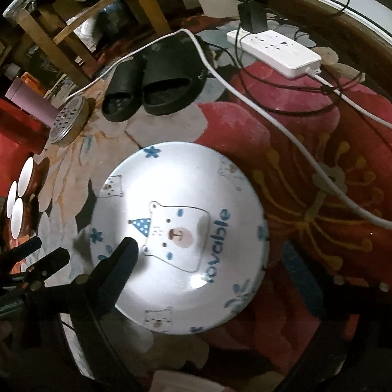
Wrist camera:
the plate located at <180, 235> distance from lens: 18.3 cm.
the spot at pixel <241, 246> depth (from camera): 15.0 cm.
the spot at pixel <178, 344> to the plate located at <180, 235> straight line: 14.8 cm.
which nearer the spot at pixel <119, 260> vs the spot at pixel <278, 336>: The spot at pixel <119, 260>.
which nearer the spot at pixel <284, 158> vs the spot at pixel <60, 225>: The spot at pixel <284, 158>.
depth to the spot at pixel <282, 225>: 18.1 cm.
